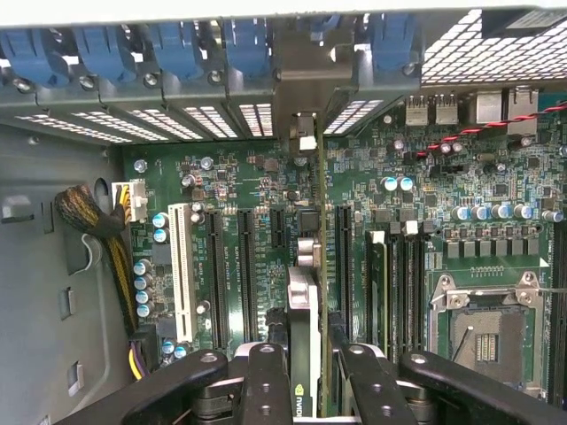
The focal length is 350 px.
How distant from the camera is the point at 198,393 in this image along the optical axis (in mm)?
91

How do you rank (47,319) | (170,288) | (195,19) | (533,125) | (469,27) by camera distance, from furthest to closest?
1. (170,288)
2. (533,125)
3. (47,319)
4. (469,27)
5. (195,19)

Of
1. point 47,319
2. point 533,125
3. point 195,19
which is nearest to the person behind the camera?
point 195,19

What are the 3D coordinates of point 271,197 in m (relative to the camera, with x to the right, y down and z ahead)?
(-0.007, -0.012, 0.221)

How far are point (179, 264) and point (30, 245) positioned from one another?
8.2 centimetres

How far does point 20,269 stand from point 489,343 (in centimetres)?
26.7

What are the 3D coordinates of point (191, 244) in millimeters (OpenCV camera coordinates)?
(-58, 18, 221)

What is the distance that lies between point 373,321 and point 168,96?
0.183 metres

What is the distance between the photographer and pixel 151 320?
0.226 m

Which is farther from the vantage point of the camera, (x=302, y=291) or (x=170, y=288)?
(x=170, y=288)

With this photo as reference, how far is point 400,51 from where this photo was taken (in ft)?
0.323

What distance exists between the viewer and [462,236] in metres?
0.224

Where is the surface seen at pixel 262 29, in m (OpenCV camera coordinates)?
(-0.005, -0.051, 0.094)

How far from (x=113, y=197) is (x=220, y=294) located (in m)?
0.087

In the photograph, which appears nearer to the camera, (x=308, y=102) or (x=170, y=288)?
(x=308, y=102)

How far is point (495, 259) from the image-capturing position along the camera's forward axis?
22.6 centimetres

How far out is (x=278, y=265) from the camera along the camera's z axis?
22.5cm

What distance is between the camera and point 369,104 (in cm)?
13.0

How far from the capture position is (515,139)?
0.710 ft

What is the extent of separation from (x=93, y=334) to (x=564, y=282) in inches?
11.44

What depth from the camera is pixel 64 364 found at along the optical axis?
16.2 centimetres

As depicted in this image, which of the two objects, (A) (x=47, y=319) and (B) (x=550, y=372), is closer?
(A) (x=47, y=319)

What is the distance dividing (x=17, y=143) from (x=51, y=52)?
0.059m
